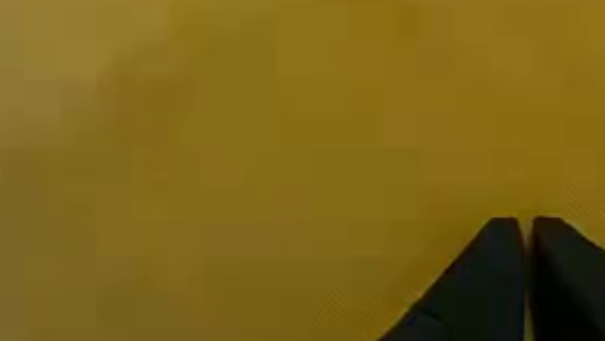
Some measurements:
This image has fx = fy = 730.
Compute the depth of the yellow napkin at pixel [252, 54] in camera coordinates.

127 mm

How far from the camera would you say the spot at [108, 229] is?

128 mm

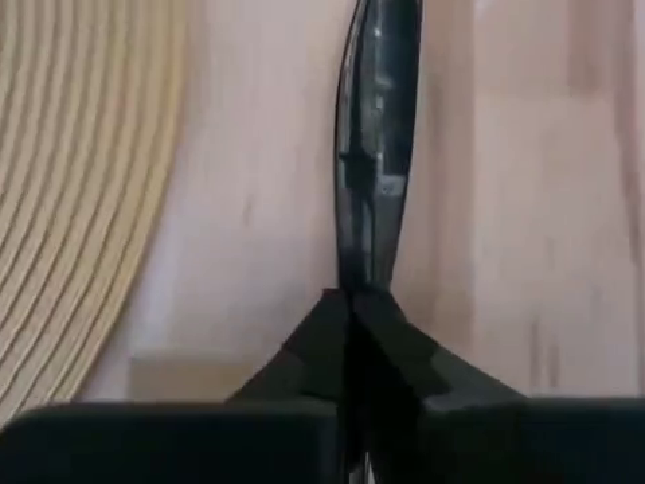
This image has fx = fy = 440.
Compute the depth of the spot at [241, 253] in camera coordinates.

102 mm

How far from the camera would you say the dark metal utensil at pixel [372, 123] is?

97 mm

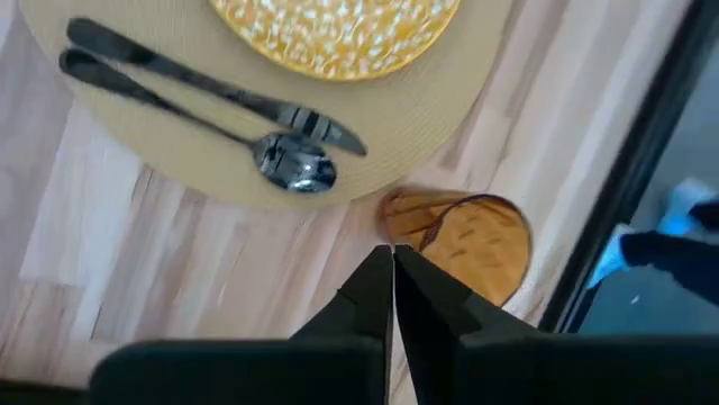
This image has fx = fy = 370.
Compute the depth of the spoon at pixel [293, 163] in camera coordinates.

295 mm

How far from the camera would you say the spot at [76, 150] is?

263 mm

